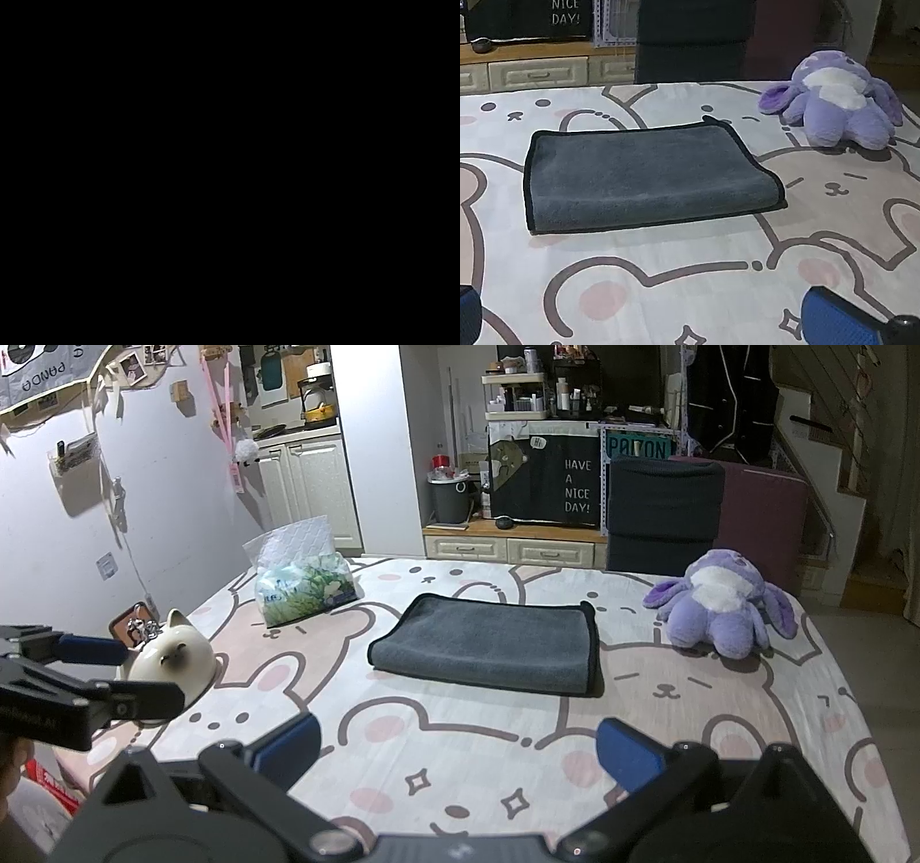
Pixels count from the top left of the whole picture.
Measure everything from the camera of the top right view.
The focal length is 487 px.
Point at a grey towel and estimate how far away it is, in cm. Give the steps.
Location: (650, 178)
Opposite edges: (523, 185), (761, 165)
Apparent size = √((761 − 523)² + (185 − 165)²) = 239 px
Physical size ≈ 30.3 cm
Distance from the camera = focal length × physical size ÷ apparent size = 487 × 30.3 ÷ 239 = 61.7 cm
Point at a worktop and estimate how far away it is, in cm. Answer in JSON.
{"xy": [578, 288], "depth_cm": 46.1}
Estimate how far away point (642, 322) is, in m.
0.43
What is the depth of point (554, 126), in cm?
70.3
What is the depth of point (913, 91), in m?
2.75
